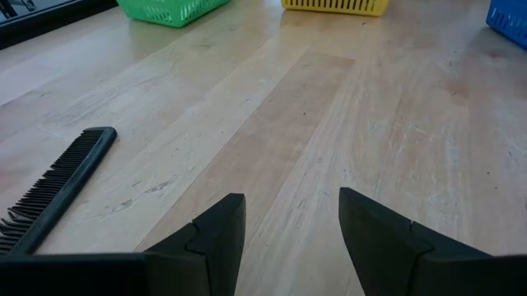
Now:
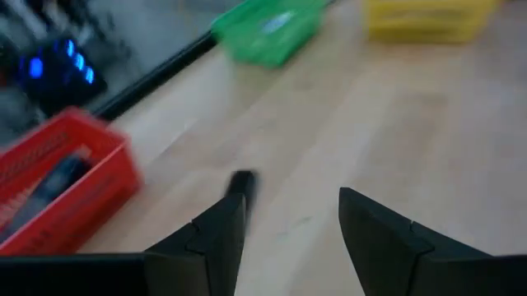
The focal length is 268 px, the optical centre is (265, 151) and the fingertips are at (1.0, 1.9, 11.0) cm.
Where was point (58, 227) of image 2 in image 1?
out of view
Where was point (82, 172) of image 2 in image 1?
out of view
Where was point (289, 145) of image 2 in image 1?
[168, 103]
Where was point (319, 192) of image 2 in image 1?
[190, 154]
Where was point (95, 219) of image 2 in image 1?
out of view
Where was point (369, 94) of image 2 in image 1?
[273, 56]
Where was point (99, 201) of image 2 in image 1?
out of view
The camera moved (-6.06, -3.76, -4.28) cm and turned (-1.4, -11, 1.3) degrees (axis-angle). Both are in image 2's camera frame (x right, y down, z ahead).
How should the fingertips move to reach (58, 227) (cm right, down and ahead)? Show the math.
In image 1: out of view, so can't triangulate
Estimated depth ≈ 20.0 cm
Right of the camera ≈ -15.7 cm
Down from the camera ≈ 5.8 cm
Offset = (right, down, depth) − fingertips = (-15.7, 5.8, 20.0) − (1.0, 1.9, 11.0) = (-16.7, 3.9, 9.0) cm
Is that point where the fingertips would close? no
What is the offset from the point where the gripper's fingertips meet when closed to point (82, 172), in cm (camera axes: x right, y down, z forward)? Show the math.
In image 1: out of view, so can't triangulate
Estimated depth ≈ 26.4 cm
Right of the camera ≈ -18.3 cm
Down from the camera ≈ 2.1 cm
Offset = (right, down, depth) − fingertips = (-18.3, 2.1, 26.4) − (1.0, 1.9, 11.0) = (-19.3, 0.2, 15.4) cm
Is that point where the fingertips would close? no
